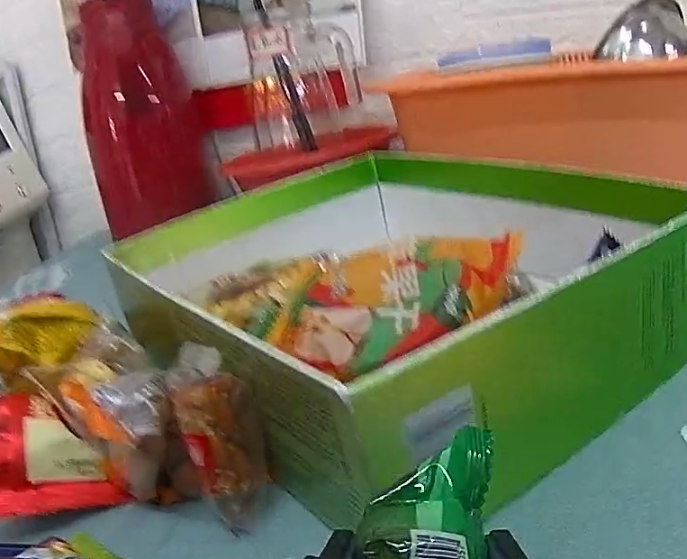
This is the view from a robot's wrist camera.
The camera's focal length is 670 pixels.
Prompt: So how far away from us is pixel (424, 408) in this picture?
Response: 7.2 in

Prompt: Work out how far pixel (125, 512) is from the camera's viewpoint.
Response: 10.1 in

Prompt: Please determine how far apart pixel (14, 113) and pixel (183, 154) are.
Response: 13.5 in

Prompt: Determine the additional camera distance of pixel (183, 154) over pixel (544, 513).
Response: 20.2 in

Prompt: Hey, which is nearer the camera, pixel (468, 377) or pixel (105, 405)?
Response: Pixel (468, 377)

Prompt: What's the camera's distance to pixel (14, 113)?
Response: 33.8 in

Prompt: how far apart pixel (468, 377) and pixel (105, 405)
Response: 5.6 in

